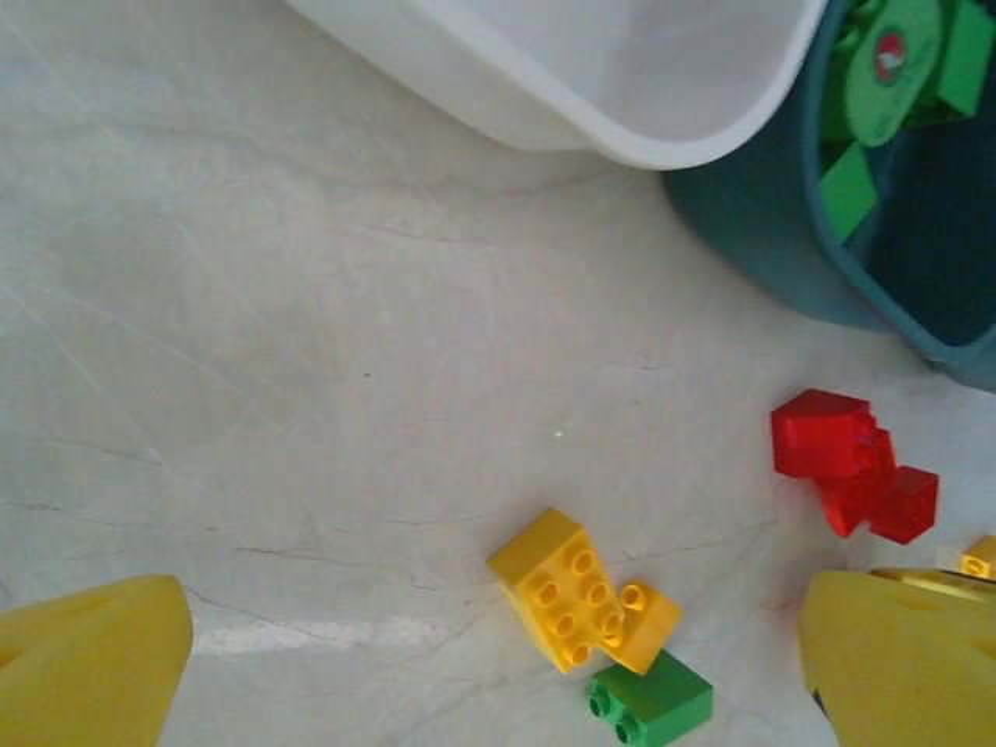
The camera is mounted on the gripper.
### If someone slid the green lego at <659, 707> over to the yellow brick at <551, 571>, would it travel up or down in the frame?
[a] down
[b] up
[b] up

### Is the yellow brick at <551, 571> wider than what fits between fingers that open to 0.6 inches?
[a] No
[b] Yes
[b] Yes

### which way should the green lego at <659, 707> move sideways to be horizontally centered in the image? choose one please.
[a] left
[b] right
[a] left

